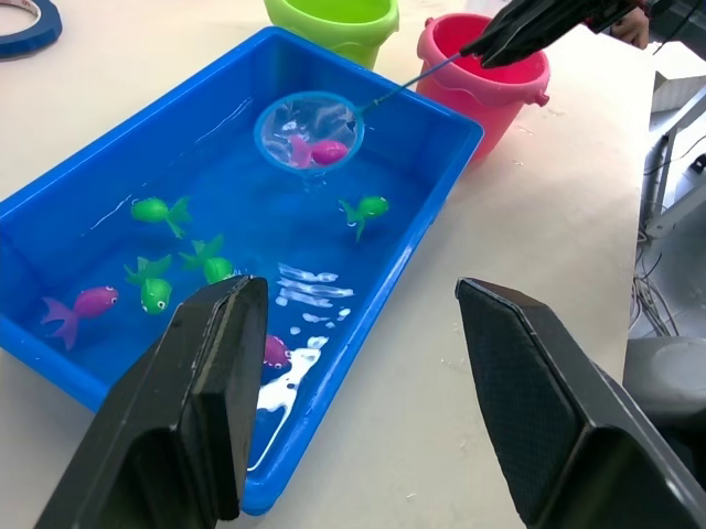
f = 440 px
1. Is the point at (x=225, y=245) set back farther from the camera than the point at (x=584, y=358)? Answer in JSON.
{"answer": true}
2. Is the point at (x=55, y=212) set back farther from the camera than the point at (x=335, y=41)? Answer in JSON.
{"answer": false}
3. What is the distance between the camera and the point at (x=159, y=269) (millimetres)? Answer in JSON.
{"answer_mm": 268}
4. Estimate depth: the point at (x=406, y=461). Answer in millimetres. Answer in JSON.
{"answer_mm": 244}
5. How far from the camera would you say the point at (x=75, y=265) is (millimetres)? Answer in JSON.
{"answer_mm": 250}
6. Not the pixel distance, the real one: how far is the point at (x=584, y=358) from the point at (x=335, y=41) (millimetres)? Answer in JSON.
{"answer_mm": 349}
